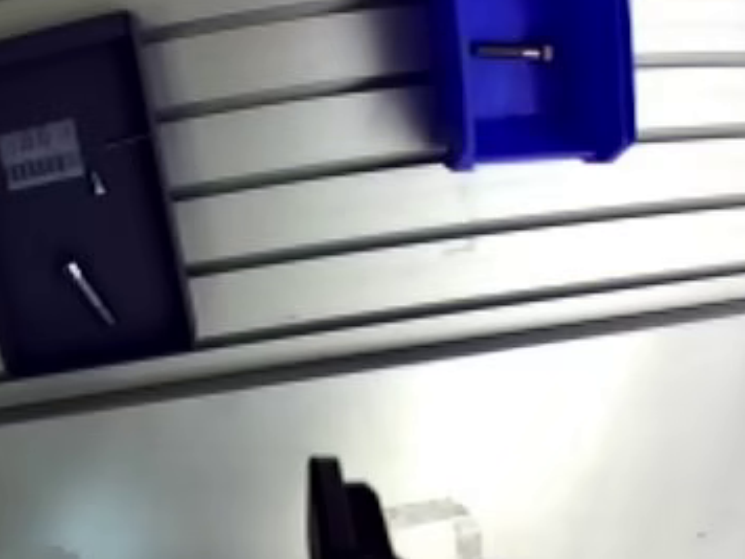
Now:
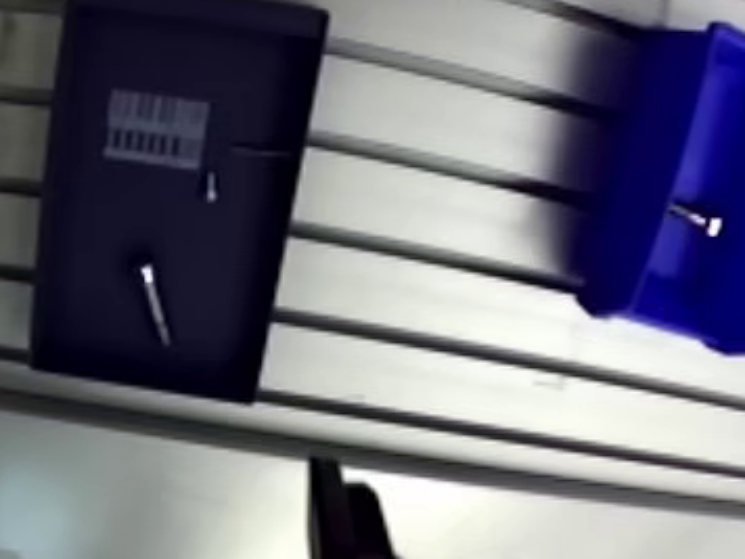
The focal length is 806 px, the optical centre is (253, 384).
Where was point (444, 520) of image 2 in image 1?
[412, 403]
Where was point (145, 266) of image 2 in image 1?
[70, 265]
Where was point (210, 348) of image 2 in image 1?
[147, 315]
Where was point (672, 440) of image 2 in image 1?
[608, 264]
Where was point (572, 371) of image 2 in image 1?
[478, 230]
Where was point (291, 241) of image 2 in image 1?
[177, 205]
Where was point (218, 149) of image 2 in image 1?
[94, 151]
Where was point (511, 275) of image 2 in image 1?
[380, 165]
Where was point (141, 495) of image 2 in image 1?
[141, 461]
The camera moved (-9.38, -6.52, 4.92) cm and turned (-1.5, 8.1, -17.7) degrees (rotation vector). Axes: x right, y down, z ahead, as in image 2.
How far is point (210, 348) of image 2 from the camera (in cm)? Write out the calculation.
Match in image 1: (147, 315)
Lens distortion: small
Corrected for the turn = (147, 315) rotated by (1.5, -8.1, 17.7) degrees = (60, 244)
Disparity in x = 60 − 210 = -150 px
Pixels from centre = 60 − 253 = -193 px
Depth = (focal length × move right − pixels from centre × move ahead) / disparity = (806 × (-9.38) − (-193) × 4.92) / (-150) = (-7560.28 − (-949.56)) / (-150) = -6610.72 / (-150) = 44.1 cm
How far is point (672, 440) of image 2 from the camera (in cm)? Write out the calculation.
Match in image 1: (608, 264)
Lens distortion: too large to triangulate
Depth by eye ≈ 47.5 cm
